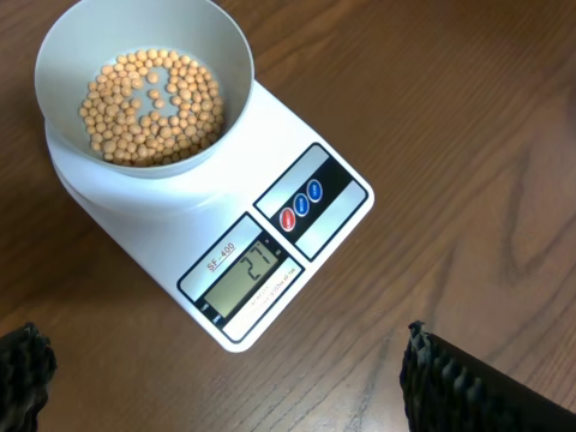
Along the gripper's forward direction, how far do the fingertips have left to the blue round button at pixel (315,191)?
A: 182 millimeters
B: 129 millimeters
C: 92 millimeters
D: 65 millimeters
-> A
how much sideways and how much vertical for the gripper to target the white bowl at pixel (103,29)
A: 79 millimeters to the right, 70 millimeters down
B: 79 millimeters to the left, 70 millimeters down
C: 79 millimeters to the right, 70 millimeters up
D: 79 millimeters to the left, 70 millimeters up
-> D
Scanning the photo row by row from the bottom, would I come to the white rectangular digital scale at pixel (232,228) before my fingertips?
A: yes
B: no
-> B
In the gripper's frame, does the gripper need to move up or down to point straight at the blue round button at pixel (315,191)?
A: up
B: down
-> B
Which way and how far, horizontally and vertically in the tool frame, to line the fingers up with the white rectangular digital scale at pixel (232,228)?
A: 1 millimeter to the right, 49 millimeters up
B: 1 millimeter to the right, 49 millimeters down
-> B
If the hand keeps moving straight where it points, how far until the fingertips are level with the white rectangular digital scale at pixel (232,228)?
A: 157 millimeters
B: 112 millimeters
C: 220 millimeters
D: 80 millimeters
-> A
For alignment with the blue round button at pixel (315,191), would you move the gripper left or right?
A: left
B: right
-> B
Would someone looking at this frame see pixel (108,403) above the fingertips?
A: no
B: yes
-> A
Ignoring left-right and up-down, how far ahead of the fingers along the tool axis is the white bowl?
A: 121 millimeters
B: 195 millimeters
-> B
